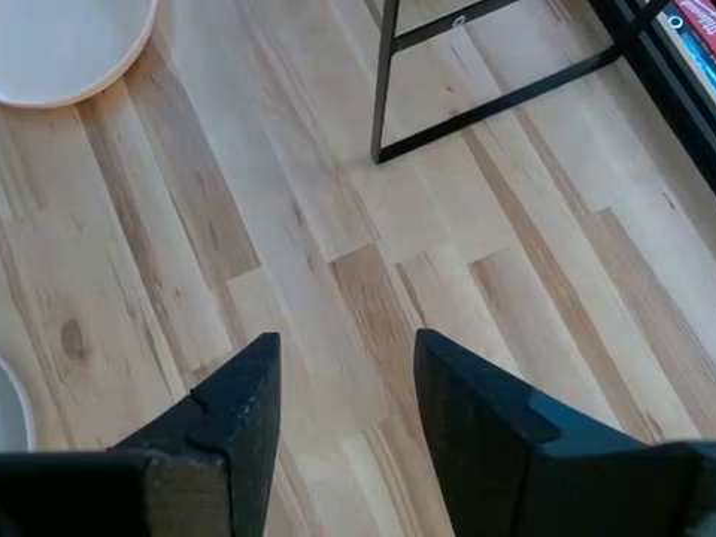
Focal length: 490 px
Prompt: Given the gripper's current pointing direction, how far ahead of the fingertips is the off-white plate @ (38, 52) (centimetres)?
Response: 35

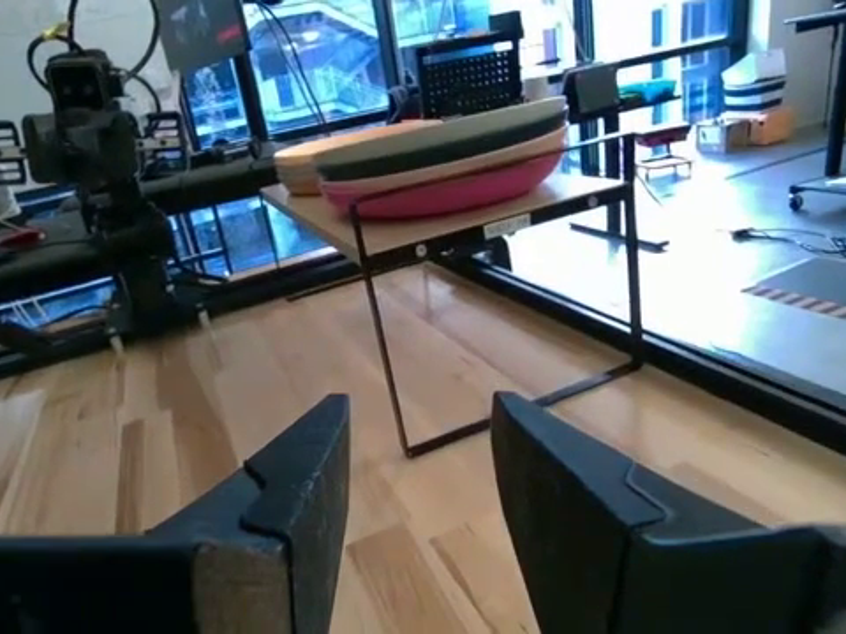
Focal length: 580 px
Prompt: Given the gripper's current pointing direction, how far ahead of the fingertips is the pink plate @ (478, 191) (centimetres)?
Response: 29

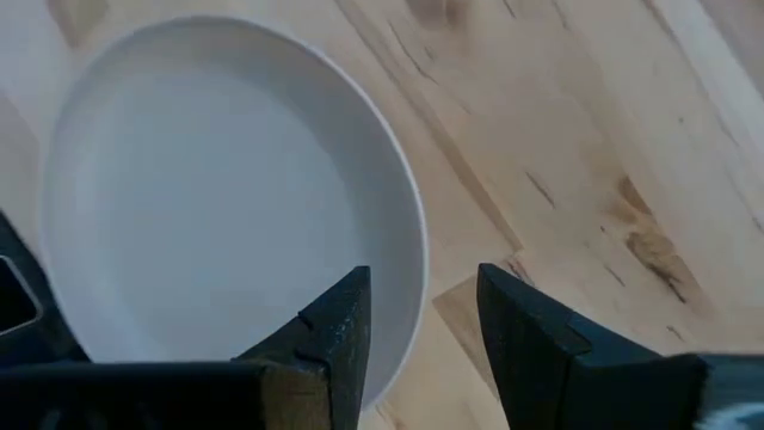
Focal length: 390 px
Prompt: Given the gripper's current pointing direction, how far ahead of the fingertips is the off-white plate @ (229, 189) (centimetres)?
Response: 7

